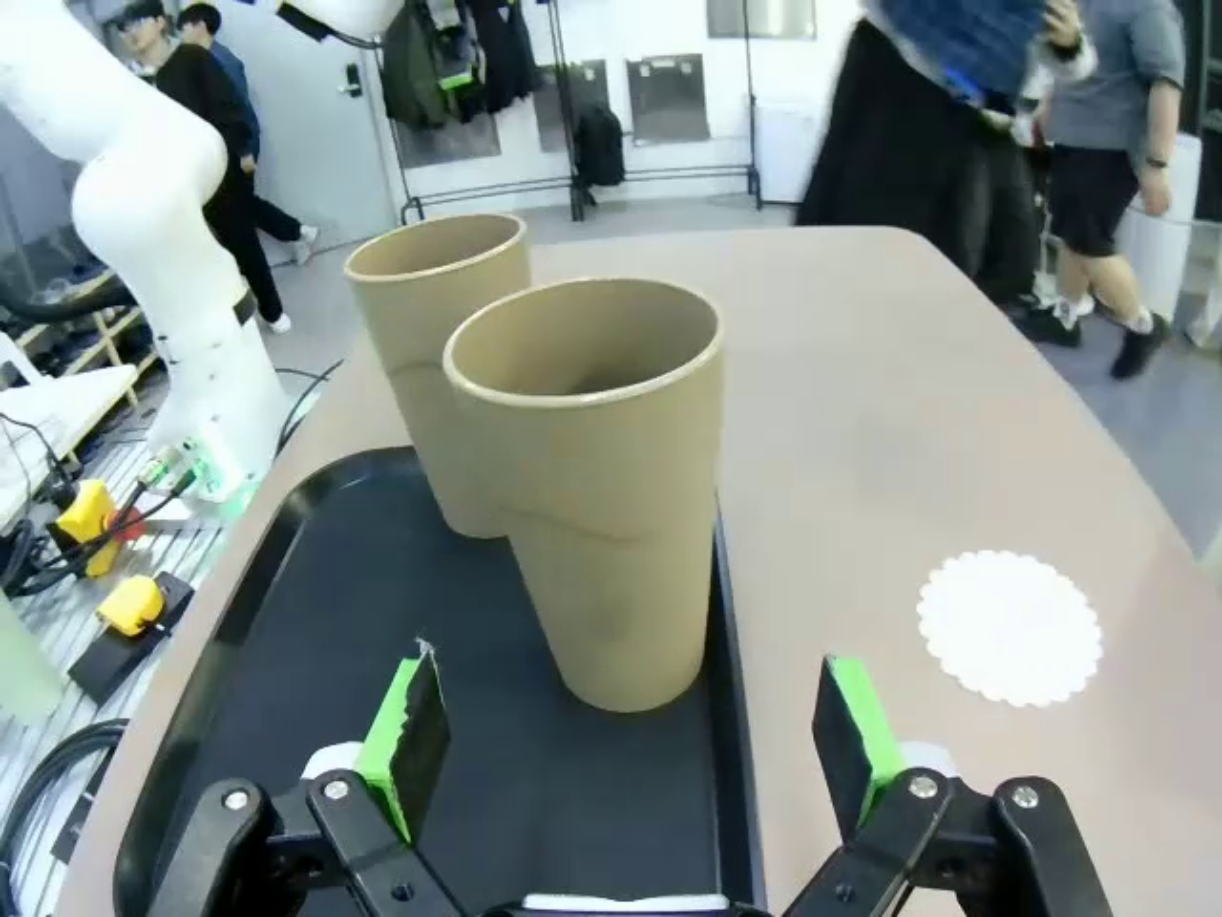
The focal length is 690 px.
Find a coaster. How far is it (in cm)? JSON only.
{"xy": [1007, 625], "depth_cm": 28.6}
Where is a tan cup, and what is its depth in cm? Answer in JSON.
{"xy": [608, 491], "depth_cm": 19.2}
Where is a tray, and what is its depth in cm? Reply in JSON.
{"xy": [569, 797], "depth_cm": 24.8}
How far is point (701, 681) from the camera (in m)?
0.286
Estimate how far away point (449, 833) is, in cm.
23.8
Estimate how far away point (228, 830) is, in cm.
8.1
